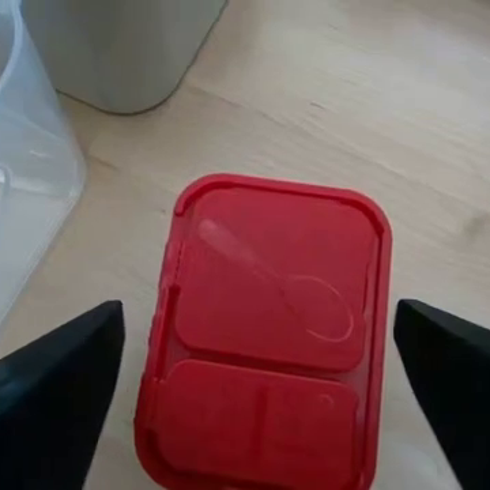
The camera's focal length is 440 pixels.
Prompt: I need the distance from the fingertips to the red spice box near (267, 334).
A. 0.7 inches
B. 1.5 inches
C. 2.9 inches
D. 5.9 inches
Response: A.

